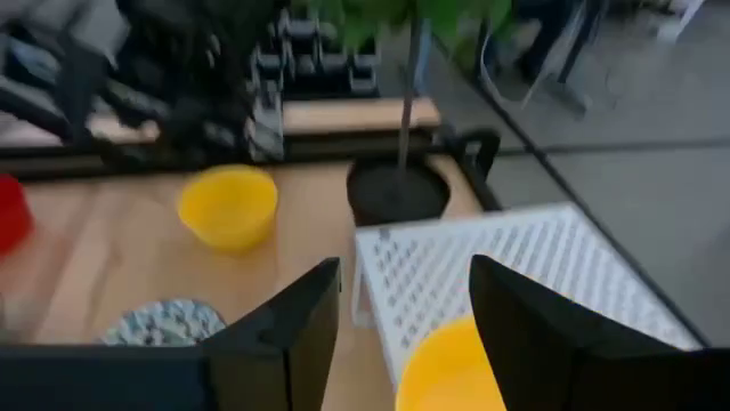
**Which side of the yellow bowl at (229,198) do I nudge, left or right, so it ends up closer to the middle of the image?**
Left

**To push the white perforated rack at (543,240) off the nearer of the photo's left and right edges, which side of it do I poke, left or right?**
Left

